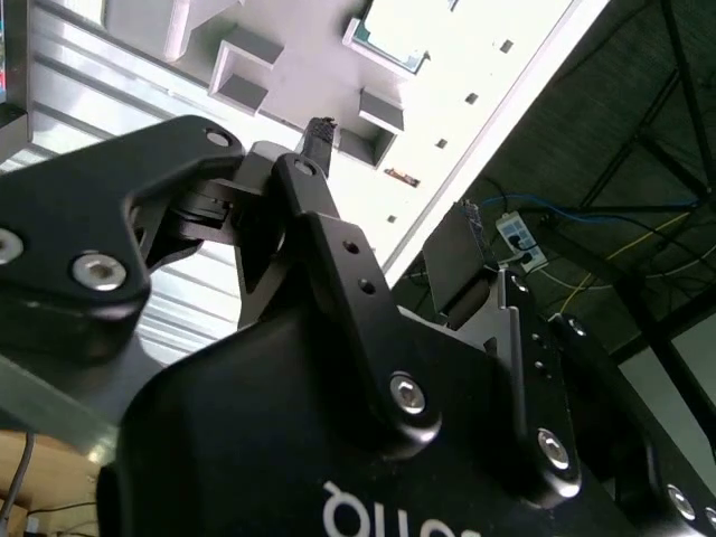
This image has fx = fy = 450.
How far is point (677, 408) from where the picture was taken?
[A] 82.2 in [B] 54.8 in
B
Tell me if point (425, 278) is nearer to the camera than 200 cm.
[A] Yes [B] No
A
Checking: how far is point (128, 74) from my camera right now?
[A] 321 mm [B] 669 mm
A
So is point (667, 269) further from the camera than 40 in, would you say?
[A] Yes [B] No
A
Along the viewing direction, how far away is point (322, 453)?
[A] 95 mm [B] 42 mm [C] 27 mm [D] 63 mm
D
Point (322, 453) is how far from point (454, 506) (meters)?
0.022 m.
